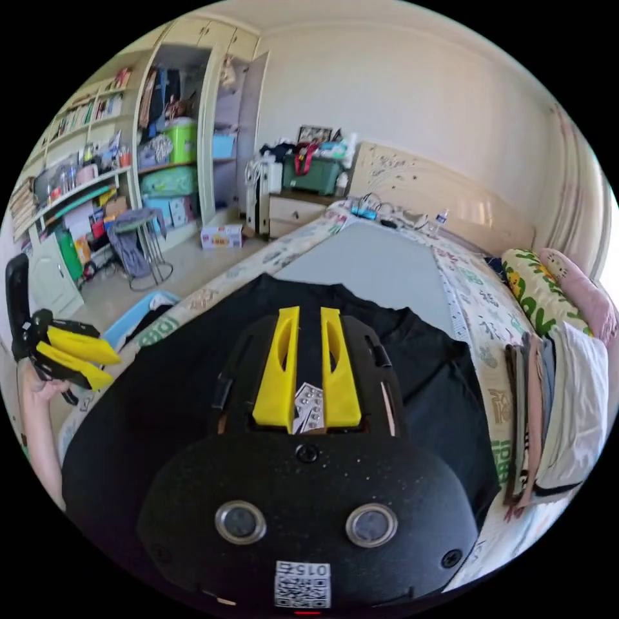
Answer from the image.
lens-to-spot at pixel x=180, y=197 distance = 146.4 centimetres
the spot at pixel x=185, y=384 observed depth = 21.9 centimetres
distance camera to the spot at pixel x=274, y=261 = 53.5 centimetres
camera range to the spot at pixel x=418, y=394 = 24.3 centimetres
